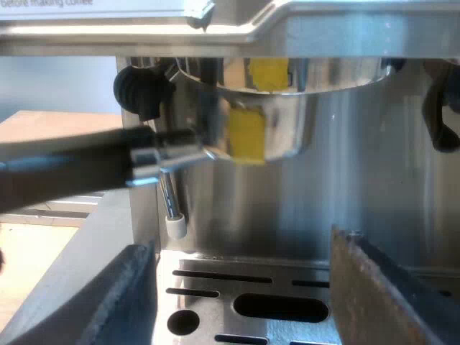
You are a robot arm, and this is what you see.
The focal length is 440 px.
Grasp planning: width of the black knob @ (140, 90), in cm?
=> 2.7 cm
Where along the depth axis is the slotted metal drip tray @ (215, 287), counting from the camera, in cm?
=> 28.0 cm
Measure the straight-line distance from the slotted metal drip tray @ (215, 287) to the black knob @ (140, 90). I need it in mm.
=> 130 mm
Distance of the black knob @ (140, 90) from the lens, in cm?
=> 24.1 cm
